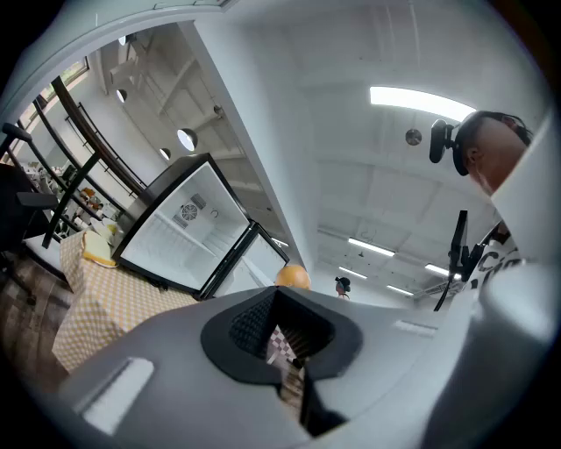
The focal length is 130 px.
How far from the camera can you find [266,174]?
6.040 feet

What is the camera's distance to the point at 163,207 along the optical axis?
48.4 cm

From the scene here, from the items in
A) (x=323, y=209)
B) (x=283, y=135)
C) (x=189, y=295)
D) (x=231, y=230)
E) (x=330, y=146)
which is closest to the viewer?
(x=189, y=295)

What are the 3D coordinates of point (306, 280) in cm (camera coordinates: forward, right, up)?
(22.0, 4.7, -10.0)

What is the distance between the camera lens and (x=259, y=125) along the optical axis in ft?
4.700

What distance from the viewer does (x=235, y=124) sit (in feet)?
4.283

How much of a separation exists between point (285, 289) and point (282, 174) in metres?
2.221

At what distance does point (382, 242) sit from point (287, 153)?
12.963 feet

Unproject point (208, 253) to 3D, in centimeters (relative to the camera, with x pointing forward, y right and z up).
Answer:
(64.3, -37.8, -15.5)

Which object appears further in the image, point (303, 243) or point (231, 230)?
point (303, 243)

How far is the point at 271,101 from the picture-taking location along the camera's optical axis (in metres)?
1.411

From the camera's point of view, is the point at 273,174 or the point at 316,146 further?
the point at 316,146

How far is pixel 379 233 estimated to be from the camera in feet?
11.191

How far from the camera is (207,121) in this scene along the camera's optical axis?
8.775 ft

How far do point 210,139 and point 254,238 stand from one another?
4087mm

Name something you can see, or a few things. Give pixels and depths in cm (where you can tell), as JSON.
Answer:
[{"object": "bun", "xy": [292, 277], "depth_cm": 21.6}, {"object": "fridge", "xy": [180, 232]}]

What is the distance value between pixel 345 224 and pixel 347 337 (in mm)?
4447

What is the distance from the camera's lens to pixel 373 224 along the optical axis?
3.327m
